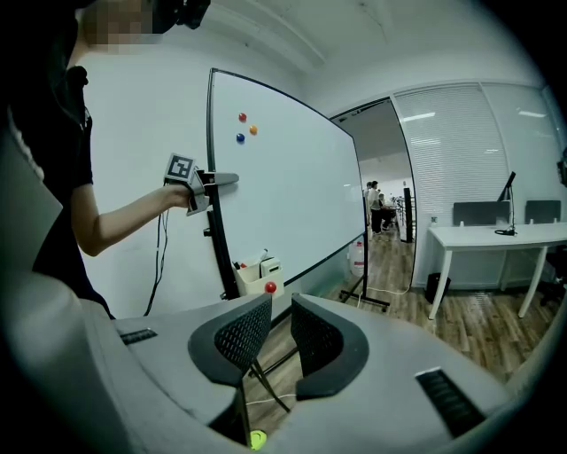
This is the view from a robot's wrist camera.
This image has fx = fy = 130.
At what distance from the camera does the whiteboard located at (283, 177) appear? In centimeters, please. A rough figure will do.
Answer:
The camera is 50 cm from the whiteboard located at (283, 177).
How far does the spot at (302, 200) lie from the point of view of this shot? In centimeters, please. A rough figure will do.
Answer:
About 56 cm from the camera.
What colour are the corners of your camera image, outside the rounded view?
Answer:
Black
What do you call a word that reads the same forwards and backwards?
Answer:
A palindrome
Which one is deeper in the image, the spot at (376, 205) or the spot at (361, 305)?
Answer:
The spot at (376, 205) is the farther one.
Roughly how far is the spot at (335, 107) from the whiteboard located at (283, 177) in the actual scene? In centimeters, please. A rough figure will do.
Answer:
They're about 178 cm apart.
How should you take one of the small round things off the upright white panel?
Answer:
Grip it gently by its sides and pull it straight away from the panel without pushing the panel over.
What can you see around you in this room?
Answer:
I can see a whiteboard with small coloured round things on it, a person, a white table, a doorway with people beyond it, and a wood-look floor.
